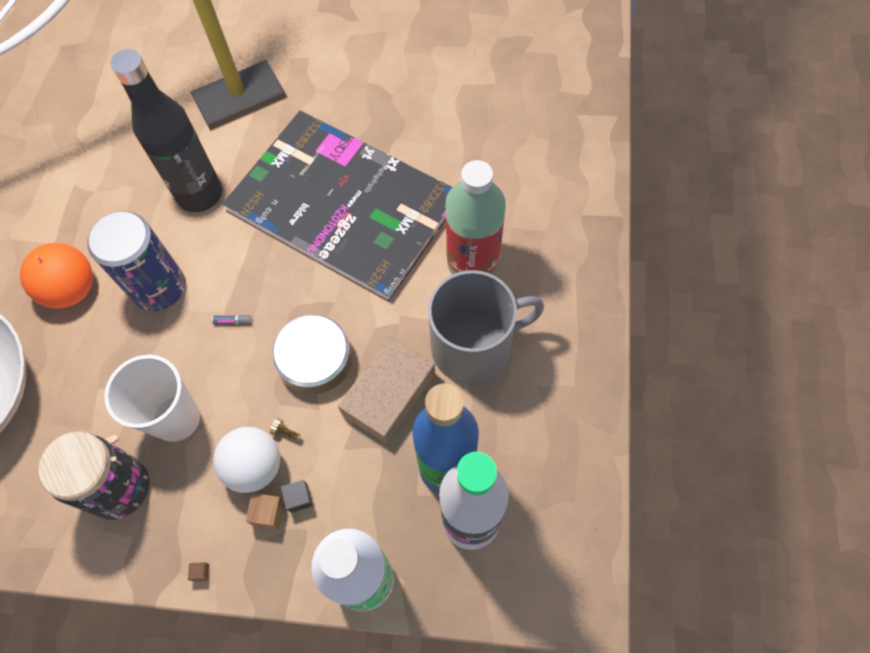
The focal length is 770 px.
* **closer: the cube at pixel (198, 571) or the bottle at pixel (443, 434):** The bottle
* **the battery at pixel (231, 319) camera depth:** 87.8 centimetres
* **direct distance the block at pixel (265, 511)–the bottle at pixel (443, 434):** 24.6 centimetres
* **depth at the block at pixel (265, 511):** 77.4 centimetres
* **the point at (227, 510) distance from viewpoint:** 80.3 centimetres
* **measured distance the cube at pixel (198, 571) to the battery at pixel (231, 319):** 27.7 centimetres
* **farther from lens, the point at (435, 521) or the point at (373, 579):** The point at (435, 521)
